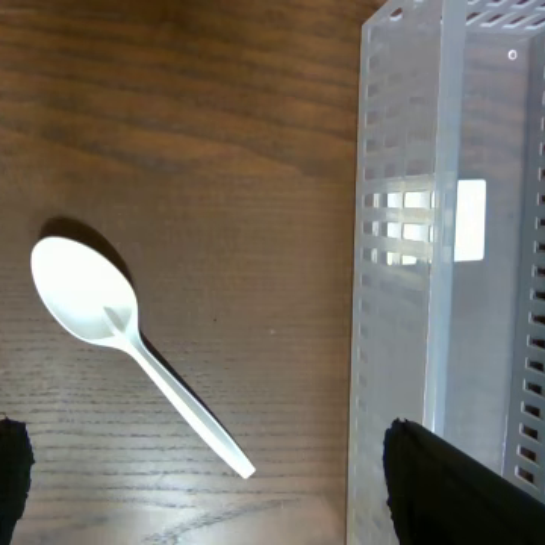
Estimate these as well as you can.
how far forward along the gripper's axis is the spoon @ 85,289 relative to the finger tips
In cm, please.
13.9 cm or so.

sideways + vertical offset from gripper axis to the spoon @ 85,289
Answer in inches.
It's 2.2 in left and 1.5 in down.

